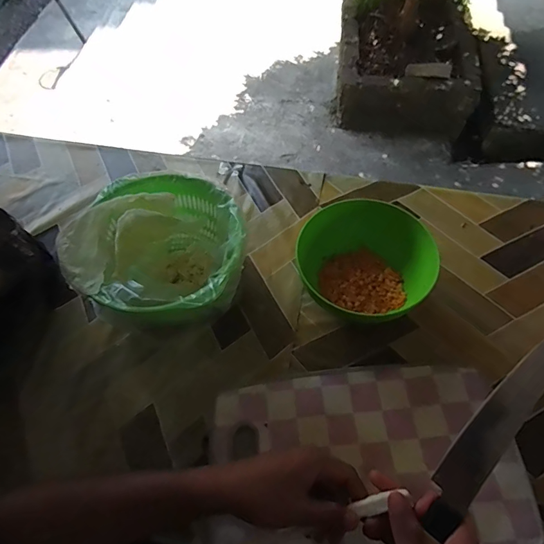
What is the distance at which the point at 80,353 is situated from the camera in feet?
1.888

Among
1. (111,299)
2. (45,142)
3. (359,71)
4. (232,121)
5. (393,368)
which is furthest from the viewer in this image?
(232,121)

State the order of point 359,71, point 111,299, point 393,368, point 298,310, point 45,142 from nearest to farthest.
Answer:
point 111,299 → point 393,368 → point 298,310 → point 45,142 → point 359,71

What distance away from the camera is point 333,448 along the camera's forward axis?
1.627ft

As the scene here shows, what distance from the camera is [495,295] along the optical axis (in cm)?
61.3

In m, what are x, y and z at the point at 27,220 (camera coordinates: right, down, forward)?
(-0.421, -0.089, 0.701)

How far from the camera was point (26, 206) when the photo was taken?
2.361 feet

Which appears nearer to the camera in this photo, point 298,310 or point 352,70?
point 298,310

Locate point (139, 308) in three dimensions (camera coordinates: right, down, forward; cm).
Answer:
(-15.6, 4.3, 48.3)

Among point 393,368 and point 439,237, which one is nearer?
point 393,368

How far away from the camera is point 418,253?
590mm

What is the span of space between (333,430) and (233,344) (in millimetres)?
174

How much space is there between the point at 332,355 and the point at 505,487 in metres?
0.238

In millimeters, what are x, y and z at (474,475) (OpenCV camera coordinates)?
(172, 173, 356)

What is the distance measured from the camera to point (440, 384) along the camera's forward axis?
0.528 metres

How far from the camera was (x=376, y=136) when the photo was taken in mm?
2220

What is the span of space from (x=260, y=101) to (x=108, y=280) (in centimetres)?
214.9

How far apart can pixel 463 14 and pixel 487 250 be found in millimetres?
2256

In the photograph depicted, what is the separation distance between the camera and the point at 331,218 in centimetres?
60.5

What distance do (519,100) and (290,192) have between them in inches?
82.33

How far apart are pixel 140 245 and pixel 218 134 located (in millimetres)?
1843

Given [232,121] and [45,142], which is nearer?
[45,142]

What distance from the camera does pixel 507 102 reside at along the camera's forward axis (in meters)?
2.164
